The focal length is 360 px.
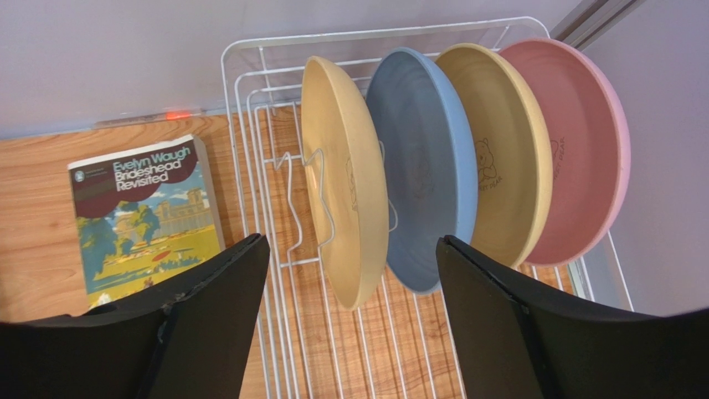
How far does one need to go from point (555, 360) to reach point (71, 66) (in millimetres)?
376

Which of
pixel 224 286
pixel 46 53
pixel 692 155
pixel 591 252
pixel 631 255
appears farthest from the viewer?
pixel 591 252

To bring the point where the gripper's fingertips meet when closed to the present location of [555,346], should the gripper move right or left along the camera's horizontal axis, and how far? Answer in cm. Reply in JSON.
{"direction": "right", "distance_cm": 3.5}

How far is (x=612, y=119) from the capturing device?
0.224 meters

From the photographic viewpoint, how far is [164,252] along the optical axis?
0.344 metres

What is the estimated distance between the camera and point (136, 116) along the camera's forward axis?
0.389 m

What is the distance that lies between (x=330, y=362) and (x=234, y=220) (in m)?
0.180

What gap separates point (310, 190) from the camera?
385 millimetres

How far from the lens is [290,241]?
15.16 inches

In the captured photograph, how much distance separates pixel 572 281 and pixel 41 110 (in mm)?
594

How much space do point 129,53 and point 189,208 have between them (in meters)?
0.145

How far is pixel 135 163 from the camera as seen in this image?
1.165 ft

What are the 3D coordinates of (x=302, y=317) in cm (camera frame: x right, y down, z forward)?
(-5.0, 12.4, 37.2)

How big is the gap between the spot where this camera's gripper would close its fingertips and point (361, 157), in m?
0.070

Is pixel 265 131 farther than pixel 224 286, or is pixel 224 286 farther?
pixel 265 131

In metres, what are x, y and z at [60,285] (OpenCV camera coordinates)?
(-0.286, 0.086, 0.348)

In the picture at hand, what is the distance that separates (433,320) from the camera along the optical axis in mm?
389

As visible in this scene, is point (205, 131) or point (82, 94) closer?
point (82, 94)

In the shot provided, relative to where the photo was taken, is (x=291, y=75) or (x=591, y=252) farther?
(x=591, y=252)

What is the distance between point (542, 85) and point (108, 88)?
377 mm

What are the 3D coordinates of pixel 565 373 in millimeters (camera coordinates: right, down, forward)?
(36, 30, 60)

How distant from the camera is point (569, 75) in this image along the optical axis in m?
0.245

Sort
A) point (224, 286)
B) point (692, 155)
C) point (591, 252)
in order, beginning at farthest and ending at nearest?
point (591, 252)
point (692, 155)
point (224, 286)

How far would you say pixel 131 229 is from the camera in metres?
0.344

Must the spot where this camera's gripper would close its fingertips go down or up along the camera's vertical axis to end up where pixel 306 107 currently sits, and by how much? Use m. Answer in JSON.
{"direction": "up", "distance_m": 0.100}

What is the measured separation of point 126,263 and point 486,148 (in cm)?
34.3

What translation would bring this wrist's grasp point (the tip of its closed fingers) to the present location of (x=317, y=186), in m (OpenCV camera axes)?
(-0.033, -0.029, 0.218)
